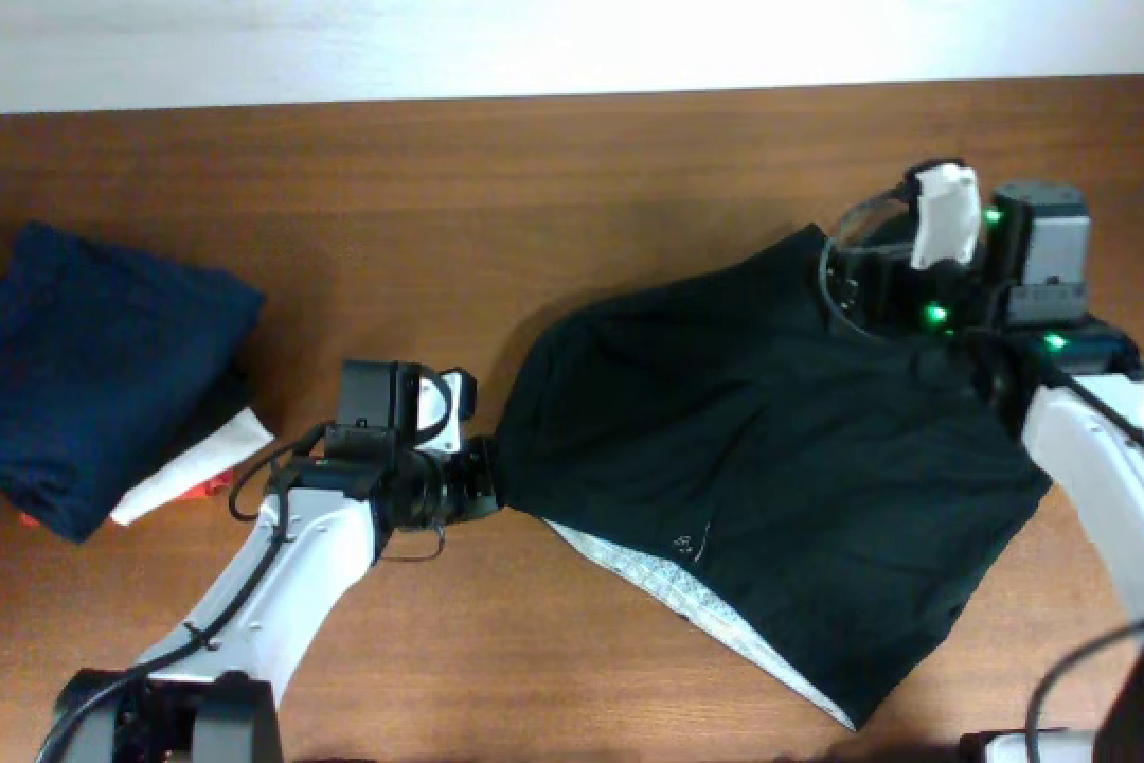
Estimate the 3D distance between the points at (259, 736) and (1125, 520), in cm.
43.6
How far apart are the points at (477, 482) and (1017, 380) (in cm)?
41.9
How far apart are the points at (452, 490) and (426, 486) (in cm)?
3.3
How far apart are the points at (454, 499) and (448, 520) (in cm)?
3.1
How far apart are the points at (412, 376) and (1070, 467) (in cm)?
45.1
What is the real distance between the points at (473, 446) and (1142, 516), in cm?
49.2
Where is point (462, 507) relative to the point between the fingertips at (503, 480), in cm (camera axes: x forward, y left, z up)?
-10.0, 1.9, -1.2
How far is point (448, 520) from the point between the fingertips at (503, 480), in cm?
10.3
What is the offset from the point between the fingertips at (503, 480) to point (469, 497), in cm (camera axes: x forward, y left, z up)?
-10.2, 1.3, -0.3
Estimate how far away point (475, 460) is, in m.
0.789
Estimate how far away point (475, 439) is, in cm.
79.0
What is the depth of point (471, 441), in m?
0.791
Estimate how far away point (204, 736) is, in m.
0.424
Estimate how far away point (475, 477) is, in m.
0.788
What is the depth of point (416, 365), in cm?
72.4
